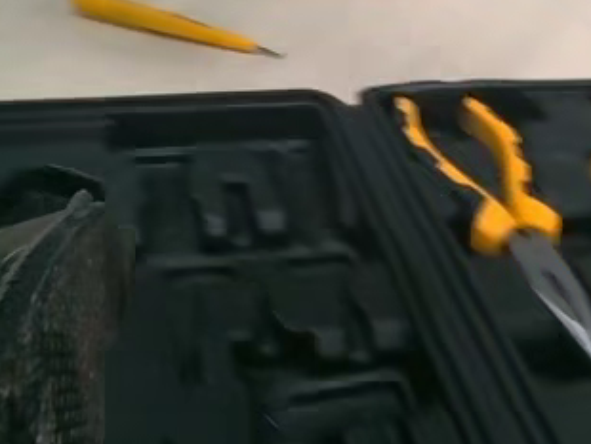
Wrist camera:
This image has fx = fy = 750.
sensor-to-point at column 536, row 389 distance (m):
0.218
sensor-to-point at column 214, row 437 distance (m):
0.211
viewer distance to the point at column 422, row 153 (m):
0.306
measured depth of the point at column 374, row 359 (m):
0.240
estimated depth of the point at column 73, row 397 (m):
0.081
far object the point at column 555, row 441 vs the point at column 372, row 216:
point at column 372, row 216
